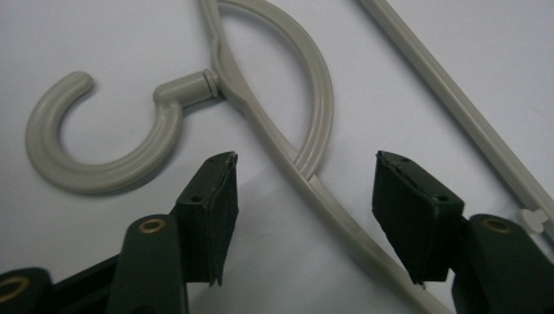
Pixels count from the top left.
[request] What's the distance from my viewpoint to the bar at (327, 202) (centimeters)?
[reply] 11.7 centimeters
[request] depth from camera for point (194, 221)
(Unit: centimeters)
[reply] 6.7 centimeters
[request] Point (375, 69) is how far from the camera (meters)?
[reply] 0.151 meters
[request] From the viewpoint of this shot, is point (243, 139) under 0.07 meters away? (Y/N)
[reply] N
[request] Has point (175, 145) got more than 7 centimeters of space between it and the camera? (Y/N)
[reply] Y
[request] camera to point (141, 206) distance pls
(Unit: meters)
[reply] 0.116 meters
